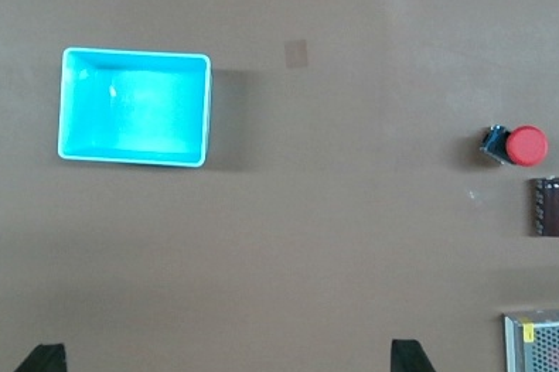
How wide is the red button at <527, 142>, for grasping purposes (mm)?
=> 39
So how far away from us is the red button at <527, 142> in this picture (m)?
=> 0.512
